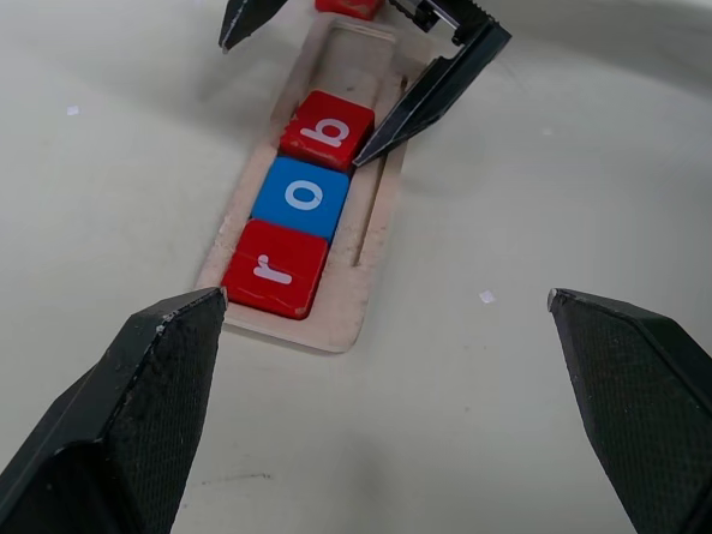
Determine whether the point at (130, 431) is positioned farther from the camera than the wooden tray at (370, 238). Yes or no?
no
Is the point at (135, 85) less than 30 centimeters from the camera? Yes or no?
yes
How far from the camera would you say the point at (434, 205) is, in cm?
19 centimeters
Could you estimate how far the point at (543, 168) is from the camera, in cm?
21 centimeters
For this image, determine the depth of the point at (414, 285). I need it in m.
0.18 meters
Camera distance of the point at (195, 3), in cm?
23 centimeters
